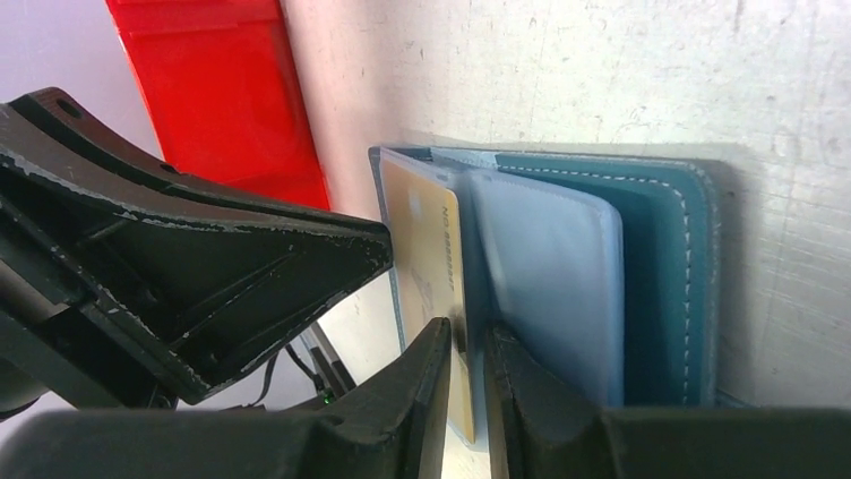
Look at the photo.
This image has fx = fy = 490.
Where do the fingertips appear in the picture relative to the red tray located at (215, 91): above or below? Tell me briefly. The fingertips appear below the red tray located at (215, 91) in the picture.
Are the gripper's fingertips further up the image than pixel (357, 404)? Yes.
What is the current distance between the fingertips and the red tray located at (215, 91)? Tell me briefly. Measured at the fingertips, my distance to the red tray located at (215, 91) is 20.4 cm.
